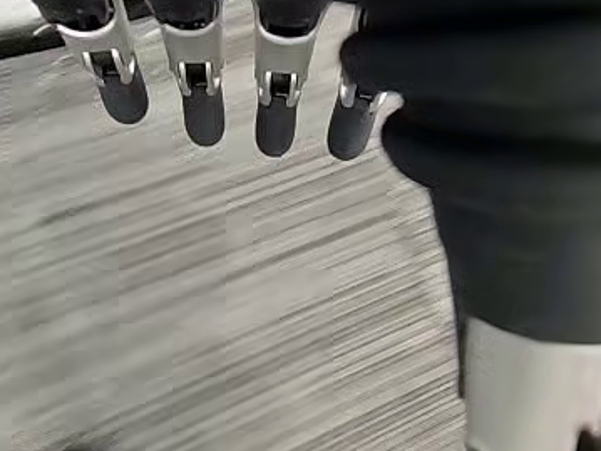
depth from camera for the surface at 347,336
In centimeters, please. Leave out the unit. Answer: 61.6
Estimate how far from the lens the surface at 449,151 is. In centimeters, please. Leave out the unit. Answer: 6.5
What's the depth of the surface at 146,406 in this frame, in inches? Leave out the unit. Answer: 20.8
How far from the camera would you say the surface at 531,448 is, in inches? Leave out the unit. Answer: 3.0
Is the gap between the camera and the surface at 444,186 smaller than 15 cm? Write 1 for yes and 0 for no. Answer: 1
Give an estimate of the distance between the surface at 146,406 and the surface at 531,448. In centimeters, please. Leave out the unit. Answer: 51.9
